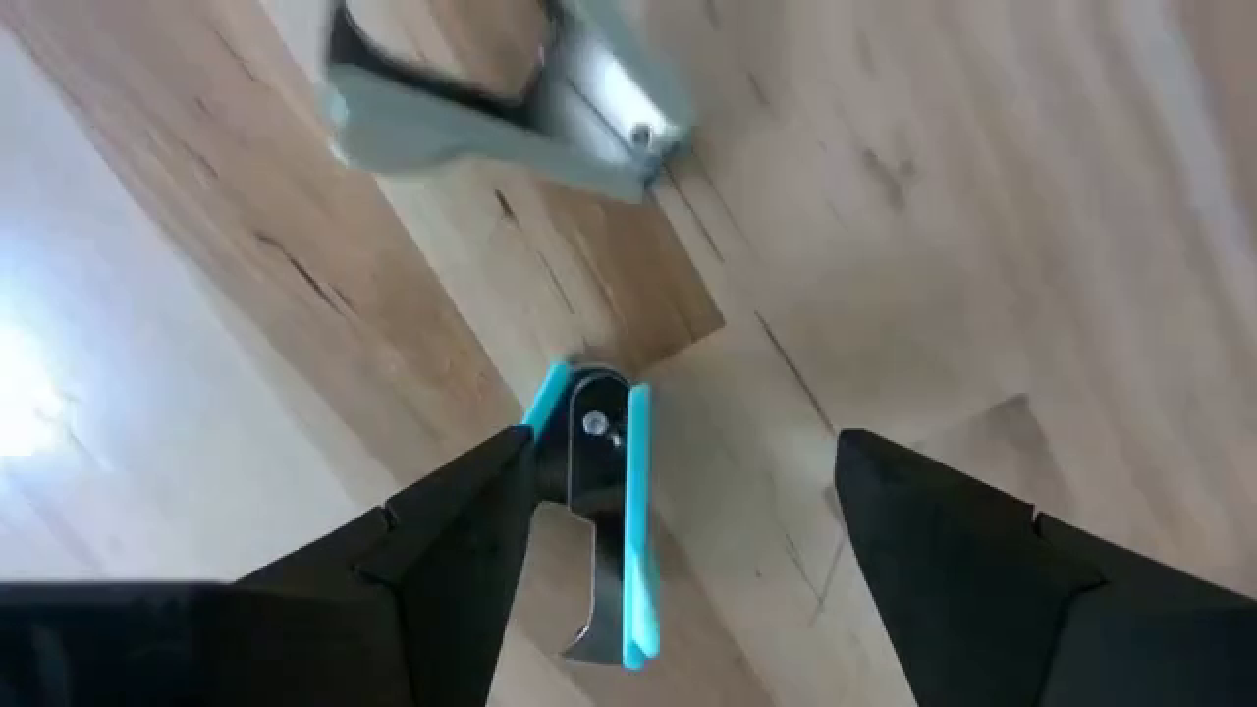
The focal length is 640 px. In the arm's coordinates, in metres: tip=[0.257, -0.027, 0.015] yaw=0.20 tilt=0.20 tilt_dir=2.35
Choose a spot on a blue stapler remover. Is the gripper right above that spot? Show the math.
Blue stapler remover: pixel (598, 499)
Going straight down, the gripper lands at: (694, 435)
Error right in the picture ≈ -0.017 m
Error up in the picture ≈ -0.010 m
Picture right, in the arm's axes = (cos(yaw), sin(yaw)) = (cos(0.20), sin(0.20)) = (0.980, 0.199)
Picture up, in the arm's axes = (-sin(yaw), cos(yaw)) = (-0.199, 0.980)
Move = error right × picture right + error up × picture up = -0.017 × (0.980, 0.199) + (-0.010) × (-0.199, 0.980) = (-0.015, -0.013) m
Target = tip + move = (0.257, -0.027) + (-0.015, -0.013) = (0.242, -0.040) m
Length of the move = √((-0.015)² + (-0.013)²) = 0.01985 m
Lined up (within 0.02 m)? 0.01985 < 0.02, so yes
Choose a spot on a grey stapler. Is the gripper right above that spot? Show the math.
Grey stapler: pixel (499, 99)
Going straight down, the gripper lands at: (694, 435)
Error right in the picture ≈ -0.030 m
Error up in the picture ≈ 0.061 m
Picture right, in the arm's axes = (cos(yaw), sin(yaw)) = (cos(0.20), sin(0.20)) = (0.980, 0.199)
Picture up, in the arm's axes = (-sin(yaw), cos(yaw)) = (-0.199, 0.980)
Move = error right × picture right + error up × picture up = -0.030 × (0.980, 0.199) + 0.061 × (-0.199, 0.980) = (-0.042, 0.054) m
Target = tip + move = (0.257, -0.027) + (-0.042, 0.054) = (0.215, 0.027) m
Length of the move = √((-0.042)² + 0.054²) = 0.068 m
Lined up (within 0.02 m)? 0.068 ≥ 0.02, so no
